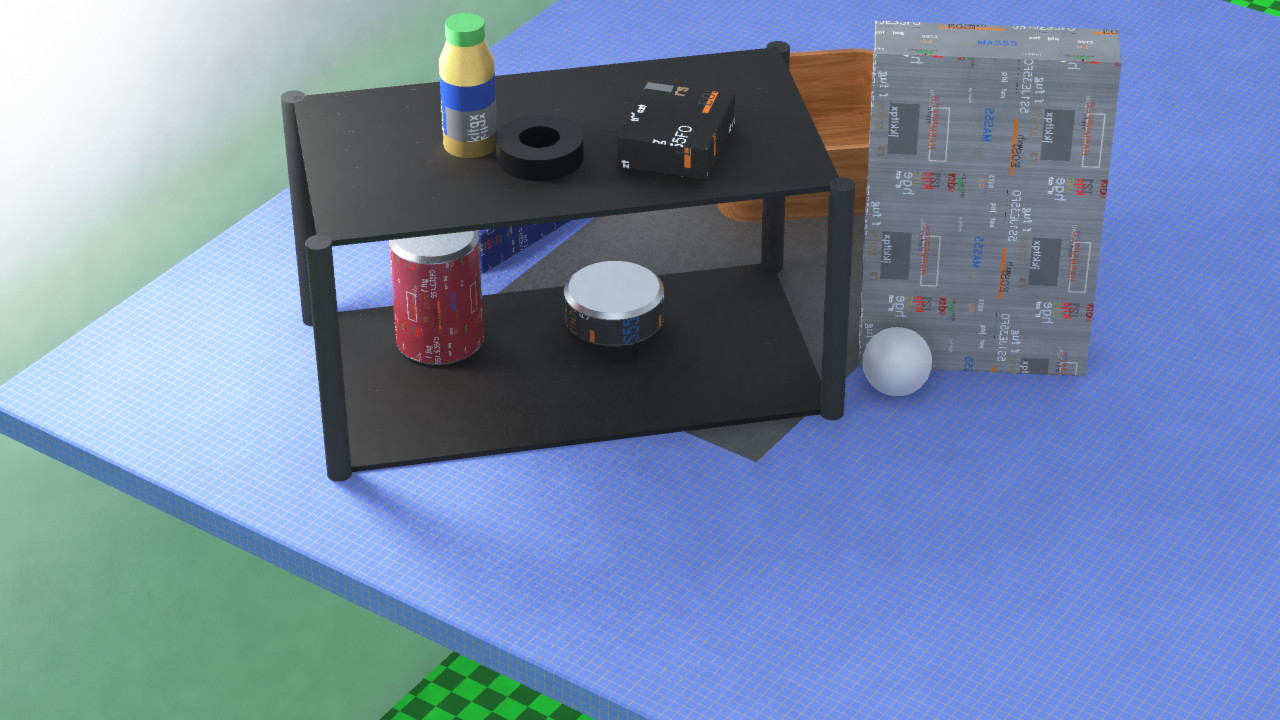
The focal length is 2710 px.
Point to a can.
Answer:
(614, 303)

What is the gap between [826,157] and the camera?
2.113m

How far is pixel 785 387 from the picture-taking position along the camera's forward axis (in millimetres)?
2233

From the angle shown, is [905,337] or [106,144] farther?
[106,144]

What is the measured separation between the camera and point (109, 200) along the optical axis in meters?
2.425

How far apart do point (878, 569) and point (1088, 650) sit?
17.3cm

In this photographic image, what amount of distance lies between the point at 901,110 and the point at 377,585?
0.548 meters

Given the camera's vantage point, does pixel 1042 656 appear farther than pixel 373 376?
No

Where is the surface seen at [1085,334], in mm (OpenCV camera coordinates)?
(366, -21, 2226)

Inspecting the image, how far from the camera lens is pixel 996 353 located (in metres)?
2.245

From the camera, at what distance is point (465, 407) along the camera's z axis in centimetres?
221.4

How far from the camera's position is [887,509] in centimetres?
211.5

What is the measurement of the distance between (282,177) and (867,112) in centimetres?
56.9

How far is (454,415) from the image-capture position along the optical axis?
7.236 feet

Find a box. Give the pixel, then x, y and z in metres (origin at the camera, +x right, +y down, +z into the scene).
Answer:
[988, 191], at (0.277, -0.134, 2.152)

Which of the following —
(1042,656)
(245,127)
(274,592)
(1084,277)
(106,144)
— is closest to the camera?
(1042,656)

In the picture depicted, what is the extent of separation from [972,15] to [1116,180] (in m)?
0.326

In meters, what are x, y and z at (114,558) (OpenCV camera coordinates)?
(-0.507, 0.191, 2.611)

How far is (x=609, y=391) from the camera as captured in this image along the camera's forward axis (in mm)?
2230
